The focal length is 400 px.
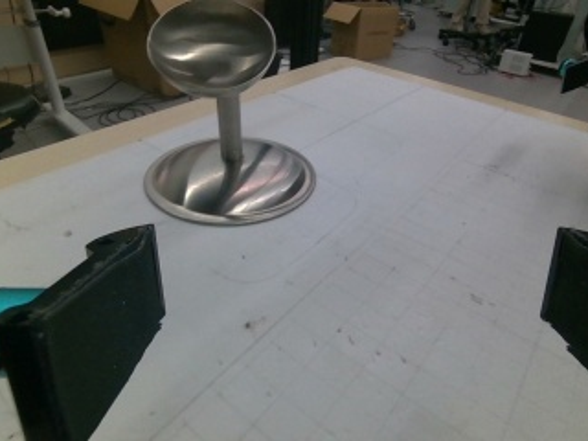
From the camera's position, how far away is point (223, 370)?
0.680 feet

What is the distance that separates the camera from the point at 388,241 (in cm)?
29.6

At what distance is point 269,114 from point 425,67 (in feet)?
9.588

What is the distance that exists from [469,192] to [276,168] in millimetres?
178

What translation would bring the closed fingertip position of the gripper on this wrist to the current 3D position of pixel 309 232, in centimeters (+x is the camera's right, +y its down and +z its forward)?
(-0.3, 0.2, 18.8)

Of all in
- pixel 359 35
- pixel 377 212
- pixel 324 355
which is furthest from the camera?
pixel 359 35

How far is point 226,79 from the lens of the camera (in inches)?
9.02

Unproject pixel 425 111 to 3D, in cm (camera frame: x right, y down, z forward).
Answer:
(17.2, -14.3, 51.2)

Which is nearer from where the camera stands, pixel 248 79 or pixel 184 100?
pixel 248 79

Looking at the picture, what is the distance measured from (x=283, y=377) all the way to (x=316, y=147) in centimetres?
26.1

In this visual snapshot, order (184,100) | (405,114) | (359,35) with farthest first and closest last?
(359,35), (184,100), (405,114)

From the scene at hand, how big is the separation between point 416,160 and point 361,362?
0.816 ft

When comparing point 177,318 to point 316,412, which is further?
point 177,318

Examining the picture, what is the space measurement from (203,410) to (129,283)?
134 millimetres

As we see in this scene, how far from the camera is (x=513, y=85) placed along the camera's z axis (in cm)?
276.3

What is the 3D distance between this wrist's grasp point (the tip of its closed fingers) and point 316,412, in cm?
11.5

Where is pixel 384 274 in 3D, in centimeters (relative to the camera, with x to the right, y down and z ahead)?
(6.2, 3.7, 26.8)

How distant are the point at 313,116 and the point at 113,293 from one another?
43.0 centimetres

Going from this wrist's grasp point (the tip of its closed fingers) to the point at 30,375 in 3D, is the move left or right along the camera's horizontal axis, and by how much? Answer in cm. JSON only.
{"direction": "left", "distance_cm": 5.3}

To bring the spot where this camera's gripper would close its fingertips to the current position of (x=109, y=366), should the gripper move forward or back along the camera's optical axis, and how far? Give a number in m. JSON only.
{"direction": "back", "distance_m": 0.040}

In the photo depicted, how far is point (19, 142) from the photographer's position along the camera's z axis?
167.8 centimetres

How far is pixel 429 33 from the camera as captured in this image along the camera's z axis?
3938 millimetres

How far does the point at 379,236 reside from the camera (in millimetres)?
301

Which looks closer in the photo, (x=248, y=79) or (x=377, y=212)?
(x=248, y=79)

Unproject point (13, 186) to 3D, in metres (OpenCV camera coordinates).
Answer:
(-0.227, -0.028, 0.332)

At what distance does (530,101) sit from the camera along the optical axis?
2.499 meters

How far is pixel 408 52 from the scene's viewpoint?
3.298 metres
